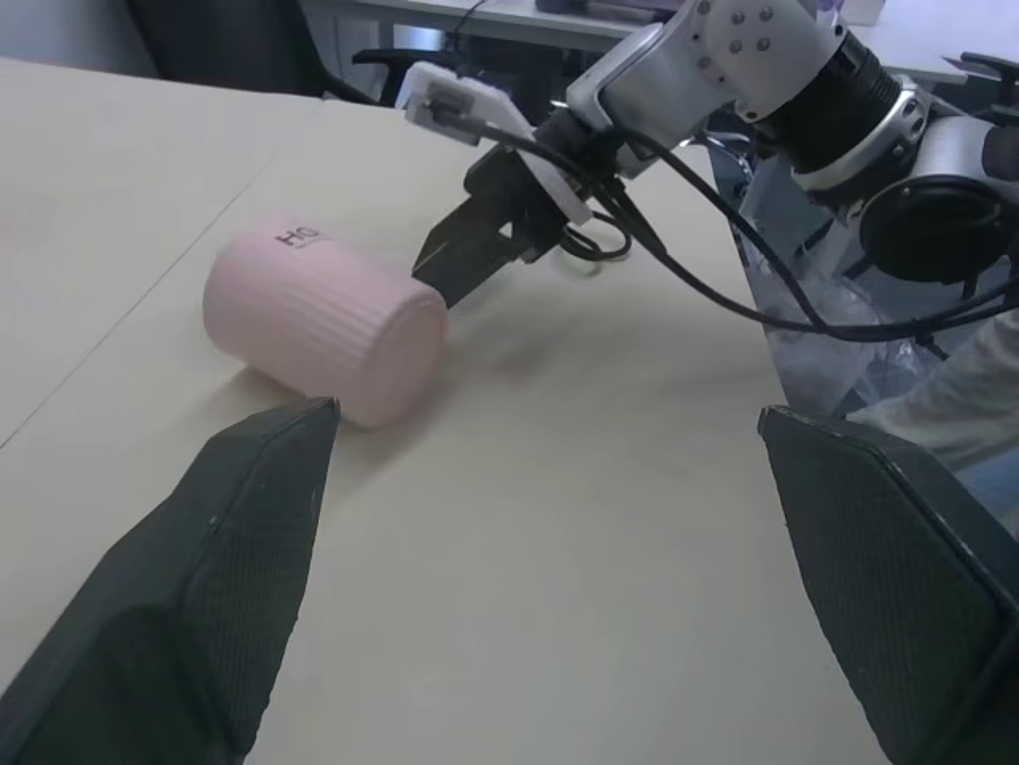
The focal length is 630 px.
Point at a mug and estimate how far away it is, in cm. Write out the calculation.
Pixel: (327, 305)
Edge pixels: (290, 387), (356, 255)
Size in pixels = √((356 - 290)² + (387 - 255)²) = 148 px
Actual size ≈ 7.4 cm
Depth = focal length × actual size / size in pixels = 630 × 7.4 / 148 = 31.5 cm
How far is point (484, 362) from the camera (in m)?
0.37
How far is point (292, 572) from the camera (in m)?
0.08
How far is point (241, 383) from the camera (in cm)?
34.7
